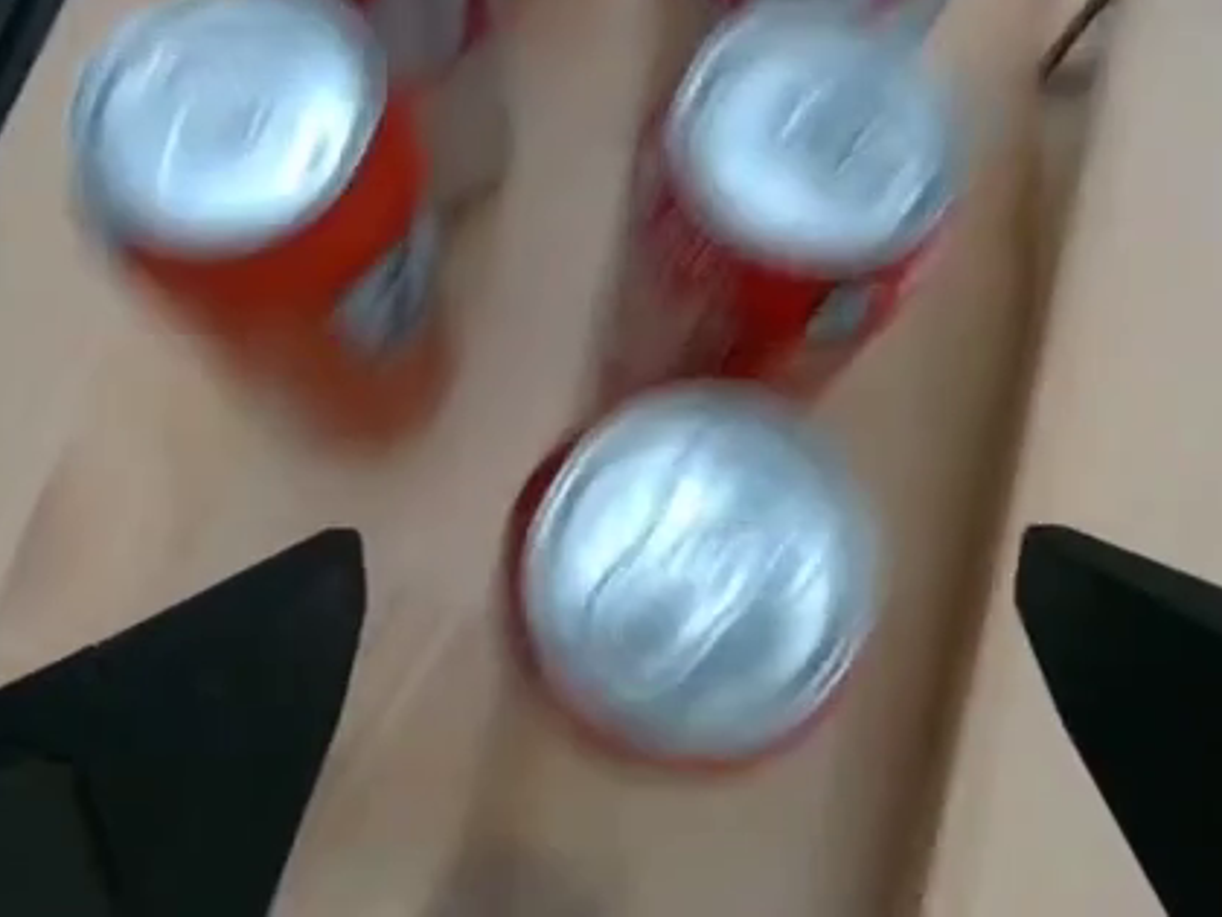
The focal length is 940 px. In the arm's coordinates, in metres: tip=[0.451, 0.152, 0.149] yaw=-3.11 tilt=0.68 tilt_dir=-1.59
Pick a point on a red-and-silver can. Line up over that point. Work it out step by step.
Red-and-silver can: pixel (798, 164)
Going straight down, the gripper lands at: (671, 596)
Error right in the image ≈ 0.025 m
Error up in the image ≈ 0.079 m
Image right, in the arm's axes = (cos(yaw), sin(yaw)) = (cos(-3.11), sin(-3.11)) = (-1.000, -0.032)
Image up, in the arm's axes = (-sin(yaw), cos(yaw)) = (0.032, -1.000)
Move = error right × image right + error up × image up = 0.025 × (-1.000, -0.032) + 0.079 × (0.032, -1.000) = (-0.022, -0.080) m
Goal = tip + move = (0.451, 0.152) + (-0.022, -0.080) = (0.429, 0.072) m
Length of the move = √((-0.022)² + (-0.080)²) = 0.083 m
Already lined up (within 0.02 m)? 0.083 ≥ 0.02, so no
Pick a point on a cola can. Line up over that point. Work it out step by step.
Cola can: pixel (693, 528)
Going straight down, the gripper lands at: (671, 596)
Error right in the image ≈ 0.003 m
Error up in the image ≈ 0.011 m
Image right, in the arm's axes = (cos(yaw), sin(yaw)) = (cos(-3.11), sin(-3.11)) = (-1.000, -0.032)
Image up, in the arm's axes = (-sin(yaw), cos(yaw)) = (0.032, -1.000)
Move = error right × image right + error up × image up = 0.003 × (-1.000, -0.032) + 0.011 × (0.032, -1.000) = (-0.003, -0.011) m
Goal = tip + move = (0.451, 0.152) + (-0.003, -0.011) = (0.448, 0.141) m
Length of the move = √((-0.003)² + (-0.011)²) = 0.011 m
Already lined up (within 0.02 m)? 0.011 < 0.02, so yes
